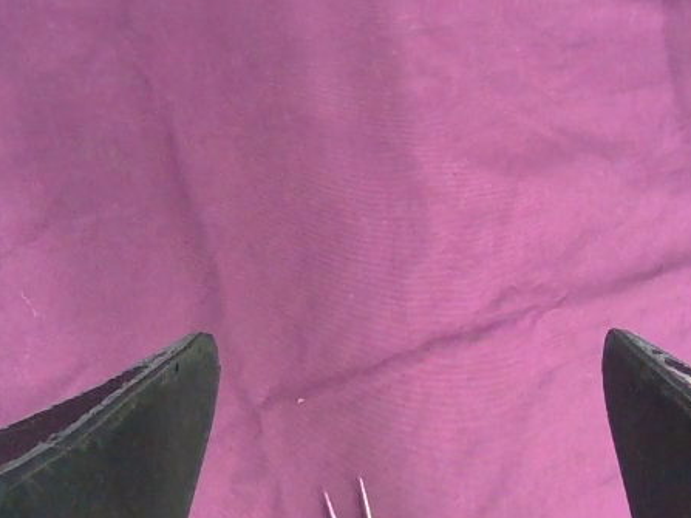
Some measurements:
Estimate the camera's range to pixel 575,218. [mm] Digits only. -> 332
Please compute the straight-line distance between pixel 538,16 and pixel 166,136. [mm] Digits only. -> 181
Which one's further back, pixel 667,155 or pixel 118,404? -> pixel 667,155
Range to pixel 538,16, in mm? Digits only. -> 312
